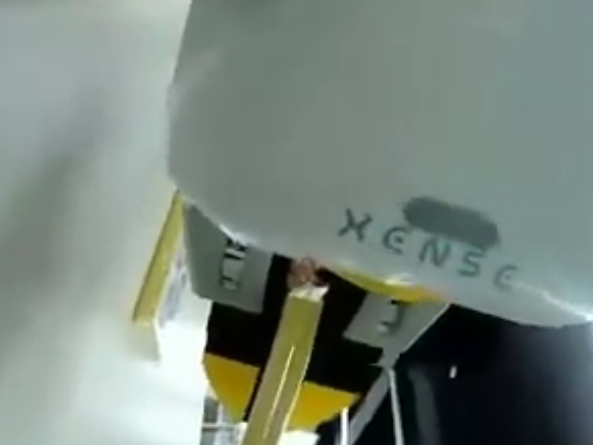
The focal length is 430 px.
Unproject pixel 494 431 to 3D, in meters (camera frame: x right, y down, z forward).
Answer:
(1.454, 1.425, 2.571)

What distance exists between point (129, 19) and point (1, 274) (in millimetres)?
104

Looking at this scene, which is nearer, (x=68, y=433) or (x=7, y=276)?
(x=7, y=276)

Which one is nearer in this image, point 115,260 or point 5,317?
point 5,317

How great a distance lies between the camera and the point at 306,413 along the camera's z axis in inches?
5.53

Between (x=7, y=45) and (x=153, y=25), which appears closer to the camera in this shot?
(x=7, y=45)

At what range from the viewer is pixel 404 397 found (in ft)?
13.265

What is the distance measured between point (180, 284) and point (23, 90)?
21.9cm

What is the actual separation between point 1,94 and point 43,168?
0.101 feet

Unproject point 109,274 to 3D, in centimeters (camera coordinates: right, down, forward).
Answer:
(-8.1, 2.2, 17.3)

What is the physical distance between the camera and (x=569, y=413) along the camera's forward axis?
197.8cm

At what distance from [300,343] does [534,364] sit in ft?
9.775

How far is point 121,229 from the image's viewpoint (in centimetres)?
18.2

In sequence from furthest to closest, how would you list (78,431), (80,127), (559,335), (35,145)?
1. (559,335)
2. (78,431)
3. (80,127)
4. (35,145)

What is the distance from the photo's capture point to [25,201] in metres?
0.098

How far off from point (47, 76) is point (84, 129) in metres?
0.032

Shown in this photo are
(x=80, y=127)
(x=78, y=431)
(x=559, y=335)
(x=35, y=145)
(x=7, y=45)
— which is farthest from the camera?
(x=559, y=335)

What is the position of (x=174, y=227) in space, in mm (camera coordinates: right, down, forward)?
(-75, 3, 258)

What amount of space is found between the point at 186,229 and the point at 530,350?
3058 millimetres

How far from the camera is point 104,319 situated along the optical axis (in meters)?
0.175

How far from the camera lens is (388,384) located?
4.546 meters

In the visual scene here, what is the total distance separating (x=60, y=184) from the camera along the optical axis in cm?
11.7

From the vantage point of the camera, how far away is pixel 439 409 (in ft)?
11.098
